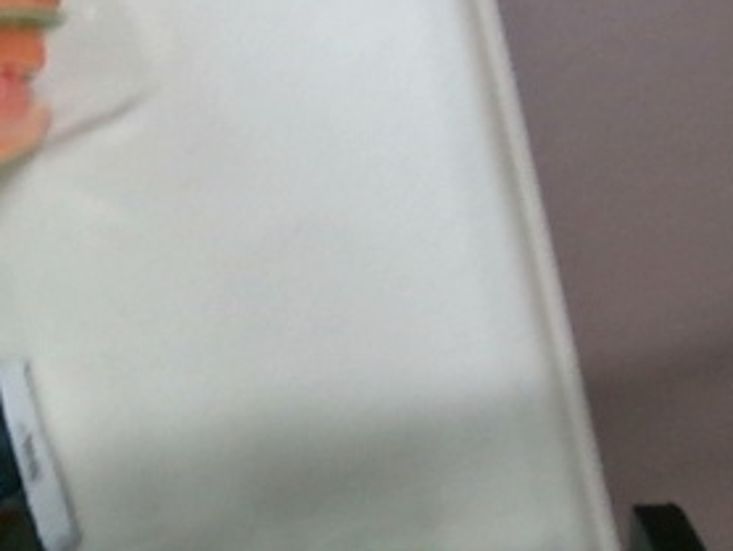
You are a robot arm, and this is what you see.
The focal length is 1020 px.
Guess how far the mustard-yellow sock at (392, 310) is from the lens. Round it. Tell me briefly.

No mustard-yellow sock in view, so I can't say.

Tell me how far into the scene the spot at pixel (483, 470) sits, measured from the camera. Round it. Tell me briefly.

I'd estimate 30 centimeters.

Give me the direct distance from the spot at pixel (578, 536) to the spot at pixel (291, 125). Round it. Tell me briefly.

It's about 15 centimeters.

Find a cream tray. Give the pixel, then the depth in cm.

(304, 193), 30 centimeters

